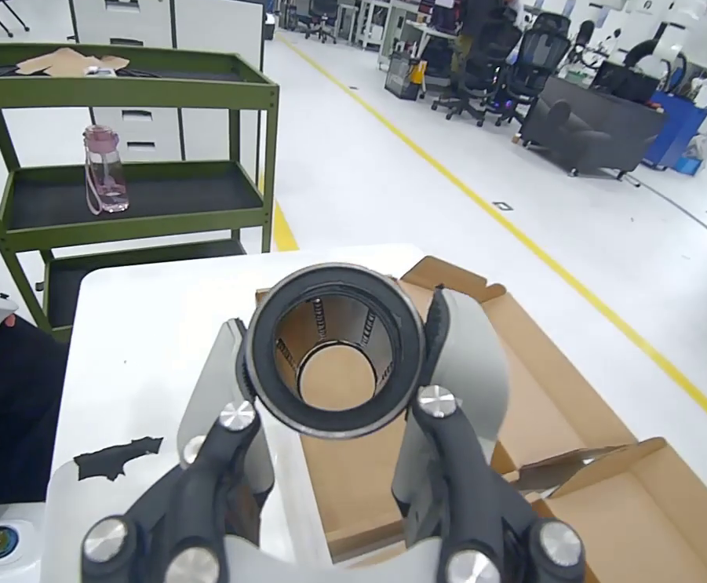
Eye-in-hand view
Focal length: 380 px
The point at (583,361) or the point at (348,496), which one's closer?

the point at (348,496)

Give the depth of the point at (511,322) relative to the camera. Measure in mm.

633 mm

Of the two, the point at (439,271) and the point at (311,87), which is closest to the camera?

the point at (439,271)

The point at (682,482) or the point at (529,220), which one's closer?

the point at (682,482)

